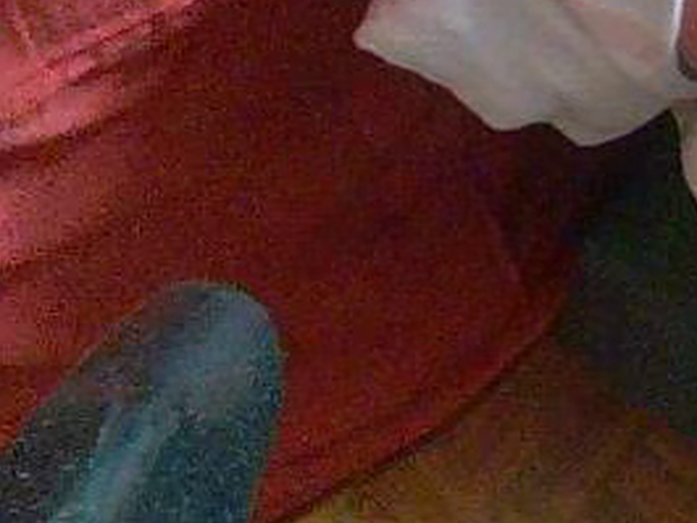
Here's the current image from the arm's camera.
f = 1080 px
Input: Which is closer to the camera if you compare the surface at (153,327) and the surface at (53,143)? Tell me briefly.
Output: The surface at (153,327) is closest.
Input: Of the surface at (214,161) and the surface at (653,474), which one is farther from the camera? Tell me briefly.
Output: The surface at (653,474) lies farther out.
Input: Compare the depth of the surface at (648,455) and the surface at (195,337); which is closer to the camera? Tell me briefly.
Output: The surface at (195,337) is nearer the lens.
